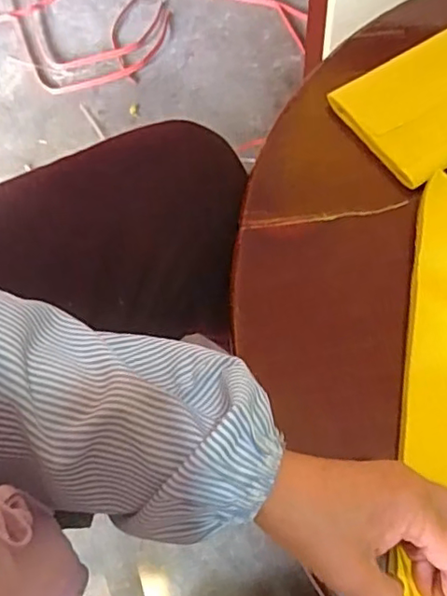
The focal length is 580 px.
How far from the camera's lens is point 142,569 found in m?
0.797

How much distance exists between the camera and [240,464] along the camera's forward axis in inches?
10.94

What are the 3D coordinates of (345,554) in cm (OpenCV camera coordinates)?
(6.2, 13.0, 27.0)

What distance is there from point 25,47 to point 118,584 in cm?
103.3

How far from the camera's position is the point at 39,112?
1.218 m

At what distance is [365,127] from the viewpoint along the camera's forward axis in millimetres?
479

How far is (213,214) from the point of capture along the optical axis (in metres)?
0.462

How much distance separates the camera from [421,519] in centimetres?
27.9

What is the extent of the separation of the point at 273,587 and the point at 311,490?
0.585m

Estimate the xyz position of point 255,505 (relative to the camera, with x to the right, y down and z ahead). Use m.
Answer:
(0.017, 0.107, 0.282)

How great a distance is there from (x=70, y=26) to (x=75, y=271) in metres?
0.975

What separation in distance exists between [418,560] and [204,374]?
170 millimetres

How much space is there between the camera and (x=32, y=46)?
126.6cm

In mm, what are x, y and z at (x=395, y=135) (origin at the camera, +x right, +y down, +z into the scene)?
(139, -125, 472)

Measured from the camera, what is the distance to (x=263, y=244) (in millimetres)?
451

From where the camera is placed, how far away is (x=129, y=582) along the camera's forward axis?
800mm
